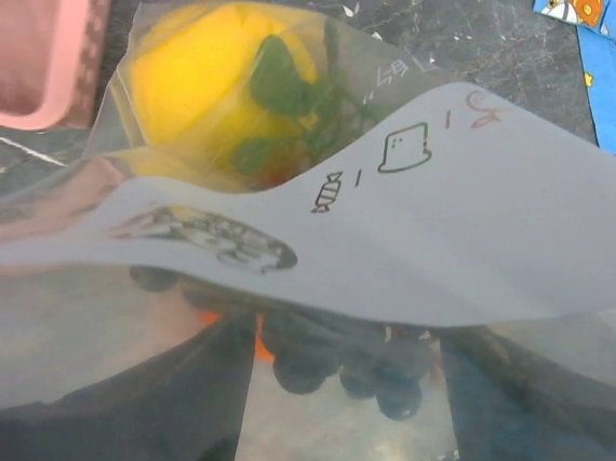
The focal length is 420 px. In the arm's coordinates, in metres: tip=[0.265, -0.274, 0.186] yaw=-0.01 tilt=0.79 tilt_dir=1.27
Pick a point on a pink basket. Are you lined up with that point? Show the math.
Pink basket: at (54, 45)
Where the gripper would land, going straight down: (283, 255)
Offset right in the image ~ -0.108 m
Offset up in the image ~ 0.107 m
Image right, in the arm's axes = (cos(yaw), sin(yaw)) = (cos(-0.01), sin(-0.01)) = (1.000, -0.010)
Image up, in the arm's axes = (-sin(yaw), cos(yaw)) = (0.010, 1.000)
Move = offset right * image right + offset up * image up = -0.108 * (1.000, -0.010) + 0.107 * (0.010, 1.000) = (-0.107, 0.108) m
Goal = tip + move = (0.265, -0.274) + (-0.107, 0.108) = (0.158, -0.166) m
Distance to move = sqrt((-0.107)**2 + 0.108**2) = 0.152 m
Lined up (within 0.02 m)? 0.152 >= 0.02, so no
